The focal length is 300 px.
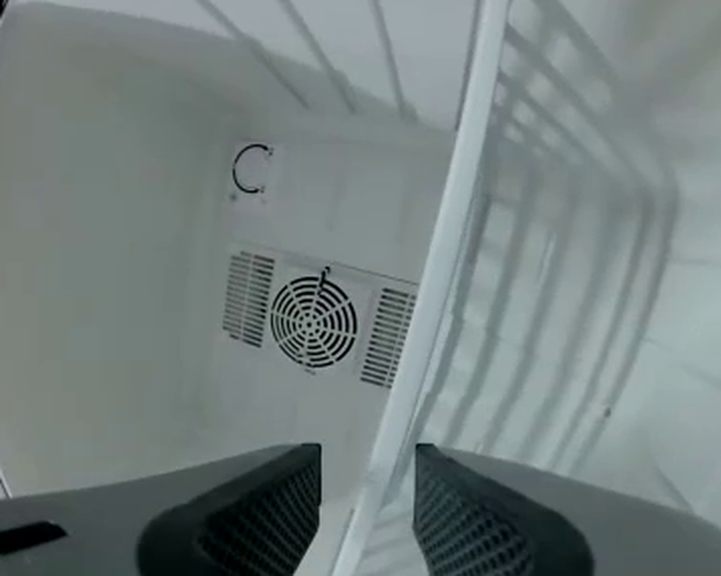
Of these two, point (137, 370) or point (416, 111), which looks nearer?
point (416, 111)

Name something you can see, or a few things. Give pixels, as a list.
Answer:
- wire shelf (440, 263)

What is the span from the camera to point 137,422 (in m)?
0.226

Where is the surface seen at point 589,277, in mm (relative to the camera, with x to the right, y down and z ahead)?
(178, -9, 203)

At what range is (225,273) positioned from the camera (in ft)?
0.901

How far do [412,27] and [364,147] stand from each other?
0.125 meters

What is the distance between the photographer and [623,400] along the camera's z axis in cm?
17.2

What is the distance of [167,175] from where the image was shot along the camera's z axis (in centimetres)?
21.2

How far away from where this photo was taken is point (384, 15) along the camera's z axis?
10.4cm

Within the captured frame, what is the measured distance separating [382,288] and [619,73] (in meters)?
0.200

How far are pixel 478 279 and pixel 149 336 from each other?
0.911ft

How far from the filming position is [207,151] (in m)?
0.240

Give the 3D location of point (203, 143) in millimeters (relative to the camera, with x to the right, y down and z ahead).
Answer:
(-134, -124, 232)

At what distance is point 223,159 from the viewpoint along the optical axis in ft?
0.845

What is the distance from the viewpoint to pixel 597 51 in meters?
0.080

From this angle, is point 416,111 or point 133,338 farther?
point 133,338

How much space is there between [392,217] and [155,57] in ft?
0.657

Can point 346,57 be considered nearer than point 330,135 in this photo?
Yes
